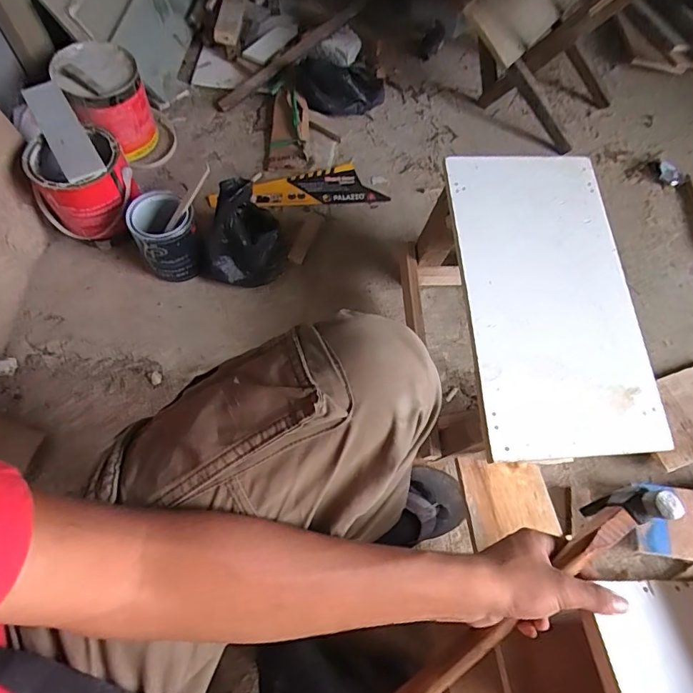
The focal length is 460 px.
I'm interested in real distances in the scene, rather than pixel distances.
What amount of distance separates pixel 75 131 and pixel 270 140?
0.400m

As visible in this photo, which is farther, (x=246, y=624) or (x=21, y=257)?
(x=21, y=257)

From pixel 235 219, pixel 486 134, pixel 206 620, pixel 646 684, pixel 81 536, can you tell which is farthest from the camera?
pixel 486 134

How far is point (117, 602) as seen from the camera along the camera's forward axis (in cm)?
26.1

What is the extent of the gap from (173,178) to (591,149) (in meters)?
0.960

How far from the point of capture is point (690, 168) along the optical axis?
1.071 m

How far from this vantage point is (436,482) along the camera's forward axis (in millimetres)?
751

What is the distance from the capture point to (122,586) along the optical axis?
0.263 meters

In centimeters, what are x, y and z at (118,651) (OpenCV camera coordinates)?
(-16.5, 22.1, 33.3)

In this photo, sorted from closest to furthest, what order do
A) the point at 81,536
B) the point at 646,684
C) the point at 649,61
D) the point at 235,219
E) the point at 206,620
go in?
the point at 81,536 → the point at 206,620 → the point at 646,684 → the point at 235,219 → the point at 649,61

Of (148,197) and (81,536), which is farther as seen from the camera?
(148,197)

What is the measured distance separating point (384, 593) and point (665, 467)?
66.1 centimetres

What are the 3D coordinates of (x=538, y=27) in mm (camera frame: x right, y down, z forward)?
(424, -704, 1013)

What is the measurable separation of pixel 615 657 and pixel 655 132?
1.237 metres

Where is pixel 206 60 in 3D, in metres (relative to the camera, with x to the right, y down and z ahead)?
(-0.342, -0.701, 1.129)

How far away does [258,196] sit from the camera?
3.131 ft

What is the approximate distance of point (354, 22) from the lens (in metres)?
1.170

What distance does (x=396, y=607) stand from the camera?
326 millimetres

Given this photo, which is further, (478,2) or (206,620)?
(478,2)

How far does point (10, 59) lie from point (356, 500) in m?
1.061

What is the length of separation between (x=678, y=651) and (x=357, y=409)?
0.351 metres

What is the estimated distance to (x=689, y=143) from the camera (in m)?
1.124

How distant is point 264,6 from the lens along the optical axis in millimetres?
1282
